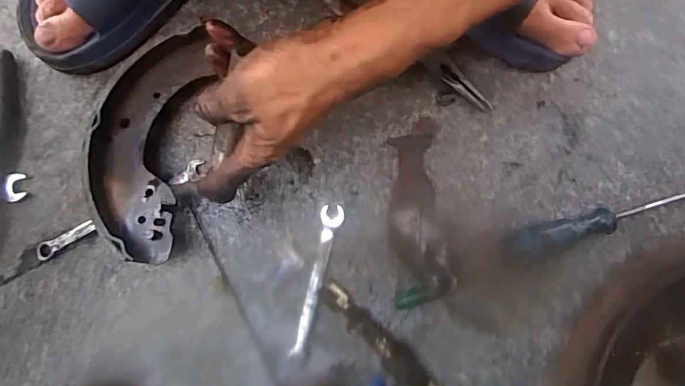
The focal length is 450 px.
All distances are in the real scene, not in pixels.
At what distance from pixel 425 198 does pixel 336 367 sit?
0.517 feet

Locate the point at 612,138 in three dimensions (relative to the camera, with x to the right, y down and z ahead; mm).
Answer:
(250, -50, 394)

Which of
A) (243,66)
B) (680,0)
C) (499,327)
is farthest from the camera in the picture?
(680,0)

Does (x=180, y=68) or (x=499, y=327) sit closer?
(x=499, y=327)

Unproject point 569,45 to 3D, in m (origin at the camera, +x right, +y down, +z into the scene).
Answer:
(0.205, -0.132, 0.383)

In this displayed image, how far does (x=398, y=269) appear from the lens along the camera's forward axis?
14.92 inches

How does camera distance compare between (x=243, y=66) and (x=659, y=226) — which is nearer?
(x=243, y=66)

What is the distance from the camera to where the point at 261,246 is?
396 millimetres

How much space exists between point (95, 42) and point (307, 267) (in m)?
0.278

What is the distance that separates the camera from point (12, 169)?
0.423 m

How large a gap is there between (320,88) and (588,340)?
299mm

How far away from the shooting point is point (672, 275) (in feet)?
1.176

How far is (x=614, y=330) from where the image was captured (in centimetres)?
35.6

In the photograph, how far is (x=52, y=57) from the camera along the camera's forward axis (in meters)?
0.422

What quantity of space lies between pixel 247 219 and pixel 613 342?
0.323 m

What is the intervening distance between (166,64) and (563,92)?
14.30 inches

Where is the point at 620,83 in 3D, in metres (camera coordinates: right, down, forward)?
(0.264, -0.104, 0.401)

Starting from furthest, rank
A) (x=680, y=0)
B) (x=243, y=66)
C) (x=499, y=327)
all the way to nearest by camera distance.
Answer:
(x=680, y=0) → (x=499, y=327) → (x=243, y=66)

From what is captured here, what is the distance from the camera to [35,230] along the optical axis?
1.359 feet

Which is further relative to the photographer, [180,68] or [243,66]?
[180,68]

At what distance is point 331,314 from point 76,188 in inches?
9.93

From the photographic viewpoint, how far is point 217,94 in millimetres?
271

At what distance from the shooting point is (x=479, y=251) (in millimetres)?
380
